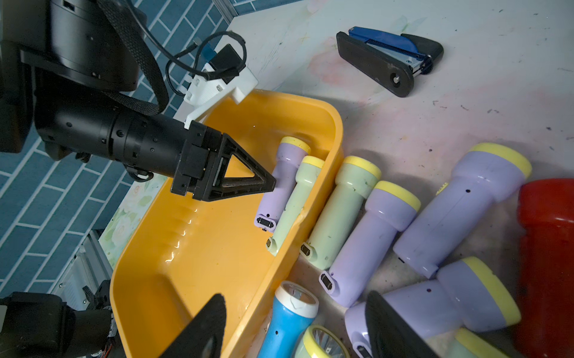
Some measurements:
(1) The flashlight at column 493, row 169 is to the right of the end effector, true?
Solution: yes
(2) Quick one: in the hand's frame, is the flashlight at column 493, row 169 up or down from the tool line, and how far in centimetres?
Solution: up 2.5 centimeters
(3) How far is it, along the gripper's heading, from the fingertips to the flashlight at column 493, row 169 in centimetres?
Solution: about 9.3 centimeters
